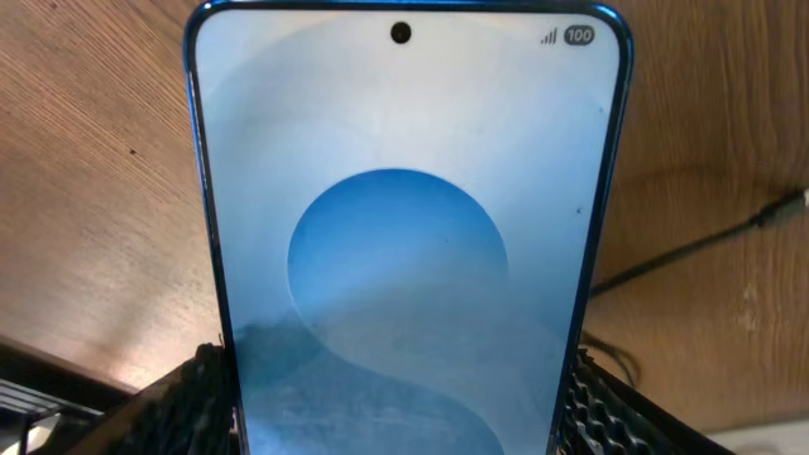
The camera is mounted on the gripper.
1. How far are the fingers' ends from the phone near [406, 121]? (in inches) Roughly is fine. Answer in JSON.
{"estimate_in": 2}
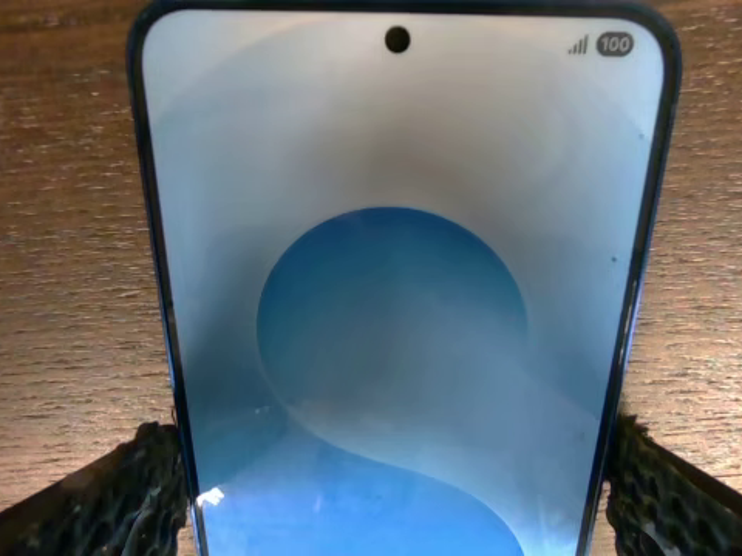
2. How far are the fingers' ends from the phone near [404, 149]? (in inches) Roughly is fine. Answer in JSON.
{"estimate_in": 2}
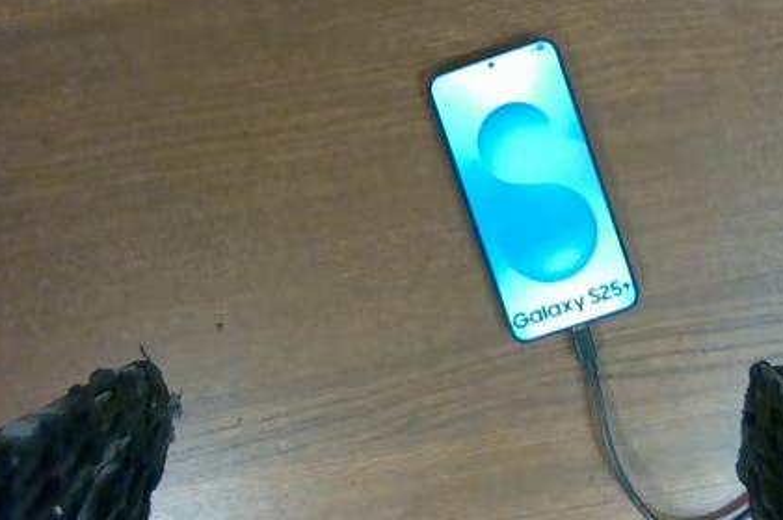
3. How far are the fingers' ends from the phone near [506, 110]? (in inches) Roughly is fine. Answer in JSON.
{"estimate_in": 10}
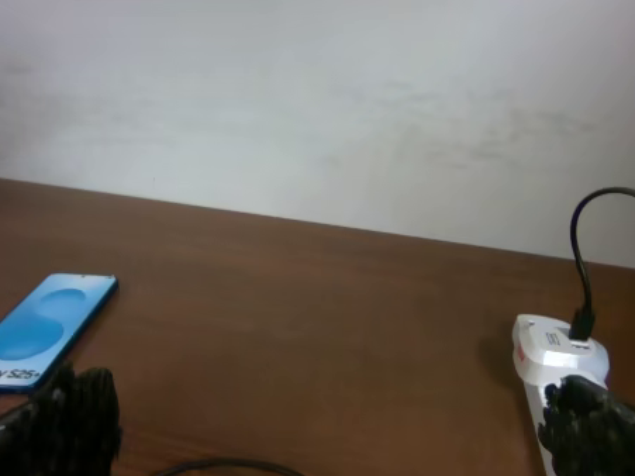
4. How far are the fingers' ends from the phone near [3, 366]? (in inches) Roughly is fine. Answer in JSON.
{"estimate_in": 16}
